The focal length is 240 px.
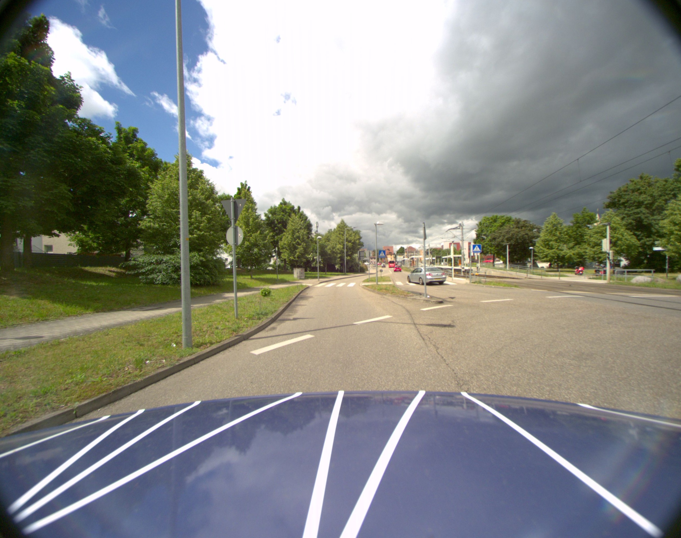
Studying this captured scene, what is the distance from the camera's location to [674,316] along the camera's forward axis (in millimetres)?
6797

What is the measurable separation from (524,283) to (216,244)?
23.0 meters

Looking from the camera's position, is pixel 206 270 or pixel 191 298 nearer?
pixel 191 298

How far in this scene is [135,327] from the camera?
6.55 meters

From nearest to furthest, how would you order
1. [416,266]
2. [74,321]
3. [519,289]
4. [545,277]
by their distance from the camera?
1. [74,321]
2. [519,289]
3. [545,277]
4. [416,266]

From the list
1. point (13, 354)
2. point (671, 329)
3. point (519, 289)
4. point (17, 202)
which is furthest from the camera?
point (519, 289)

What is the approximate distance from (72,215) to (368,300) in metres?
13.9

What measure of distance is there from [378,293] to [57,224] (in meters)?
15.0

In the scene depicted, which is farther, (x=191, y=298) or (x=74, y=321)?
(x=191, y=298)

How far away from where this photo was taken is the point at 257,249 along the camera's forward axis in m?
22.0

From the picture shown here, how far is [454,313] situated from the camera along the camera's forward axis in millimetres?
8129

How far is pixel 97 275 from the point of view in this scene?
16865 mm

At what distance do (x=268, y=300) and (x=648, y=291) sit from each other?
19663 mm

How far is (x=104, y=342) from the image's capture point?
539 centimetres

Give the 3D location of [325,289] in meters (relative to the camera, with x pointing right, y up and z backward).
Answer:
(-1.29, -1.42, -19.19)

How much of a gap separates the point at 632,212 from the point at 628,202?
4.94 ft

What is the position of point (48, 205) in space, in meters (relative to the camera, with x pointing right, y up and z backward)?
(-10.44, 2.37, -8.53)

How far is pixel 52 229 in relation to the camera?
9.12 meters

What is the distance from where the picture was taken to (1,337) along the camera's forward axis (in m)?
5.63

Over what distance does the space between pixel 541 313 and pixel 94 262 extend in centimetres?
4080

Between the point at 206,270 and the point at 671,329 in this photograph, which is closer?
the point at 671,329

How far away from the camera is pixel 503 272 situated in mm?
32108

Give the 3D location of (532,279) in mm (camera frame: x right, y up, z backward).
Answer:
(18422, -782, -23158)
